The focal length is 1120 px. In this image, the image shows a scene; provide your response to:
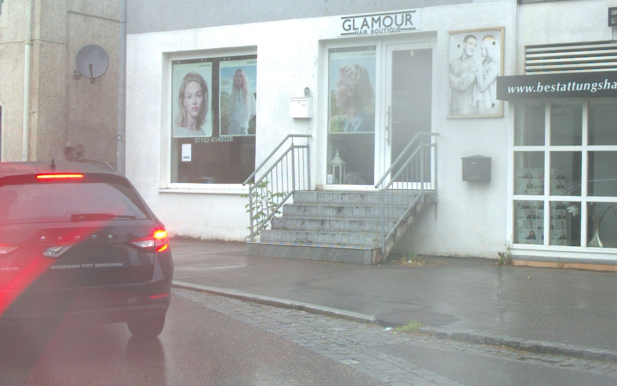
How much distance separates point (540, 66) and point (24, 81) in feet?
35.7

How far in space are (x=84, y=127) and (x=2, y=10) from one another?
3.00m

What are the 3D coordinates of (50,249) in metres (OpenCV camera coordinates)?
(-1.86, 0.40, 8.09)

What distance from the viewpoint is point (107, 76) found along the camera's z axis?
22154 mm

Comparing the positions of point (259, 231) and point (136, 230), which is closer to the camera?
point (136, 230)

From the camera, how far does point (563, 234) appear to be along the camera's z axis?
15450 mm

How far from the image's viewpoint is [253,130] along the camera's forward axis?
1879 cm

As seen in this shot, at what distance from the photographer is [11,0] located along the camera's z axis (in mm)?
22580

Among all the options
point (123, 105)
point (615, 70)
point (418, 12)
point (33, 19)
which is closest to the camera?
point (615, 70)

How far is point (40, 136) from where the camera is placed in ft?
71.5

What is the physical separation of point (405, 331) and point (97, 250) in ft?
10.4

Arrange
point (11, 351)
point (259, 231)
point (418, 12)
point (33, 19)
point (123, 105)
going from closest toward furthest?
point (11, 351)
point (418, 12)
point (259, 231)
point (33, 19)
point (123, 105)

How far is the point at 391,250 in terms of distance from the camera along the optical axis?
49.7 ft

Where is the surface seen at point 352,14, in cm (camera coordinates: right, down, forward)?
(68, -275, 1738)

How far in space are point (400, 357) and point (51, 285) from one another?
274 cm

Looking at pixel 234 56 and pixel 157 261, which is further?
pixel 234 56

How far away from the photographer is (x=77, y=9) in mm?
22396

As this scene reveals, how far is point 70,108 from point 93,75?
0.80 meters

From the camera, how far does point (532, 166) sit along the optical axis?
51.1 feet

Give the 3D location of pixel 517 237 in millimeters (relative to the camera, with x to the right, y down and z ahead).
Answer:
(2874, 609, 15441)

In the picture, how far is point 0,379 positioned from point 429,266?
8280 millimetres

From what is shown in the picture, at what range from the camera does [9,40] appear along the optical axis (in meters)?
22.5

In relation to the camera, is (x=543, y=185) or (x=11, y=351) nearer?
(x=11, y=351)
